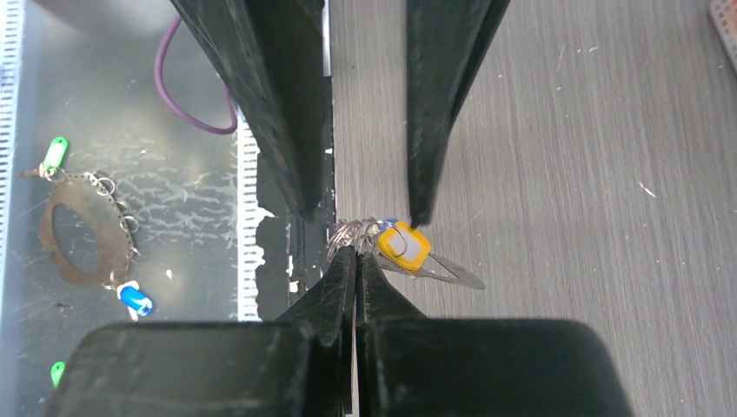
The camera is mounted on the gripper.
Q1. How far from the camera would you say the spot at column 310, row 278 is, in millimeters? Answer in JSON.
A1. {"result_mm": 468}

Q2. How far from the camera would you say the spot at column 642, row 355 is, in millimeters? Answer in JSON.
A2. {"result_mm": 420}

Q3. How far from the camera would you say the spot at column 339, row 171 is, in millimeters? Answer in JSON.
A3. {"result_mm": 481}

Q4. How far from the camera would you say the spot at column 124, row 213 is, in millimeters? Answer in JSON.
A4. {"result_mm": 501}

Q5. How far from the camera would you say the spot at column 305, row 148 is, in millimeters? Answer in JSON.
A5. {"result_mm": 107}

Q6. How far from the camera would you say the spot at column 434, row 107 is, in millimeters? Answer in JSON.
A6. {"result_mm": 83}

Q7. What depth does the camera see the spot at column 349, row 269 at, in millimeters? Answer in JSON.
A7. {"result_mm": 119}

